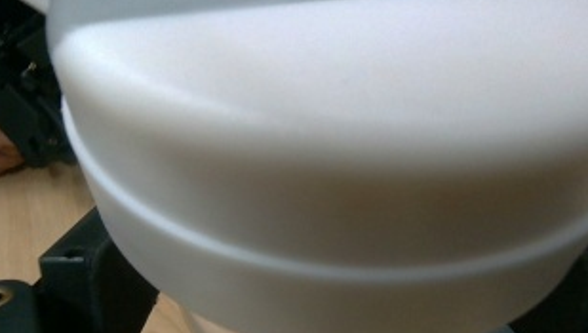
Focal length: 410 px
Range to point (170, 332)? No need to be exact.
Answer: roughly 0.21 metres
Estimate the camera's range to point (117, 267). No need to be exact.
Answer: roughly 0.07 metres
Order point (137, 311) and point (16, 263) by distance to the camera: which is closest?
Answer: point (137, 311)
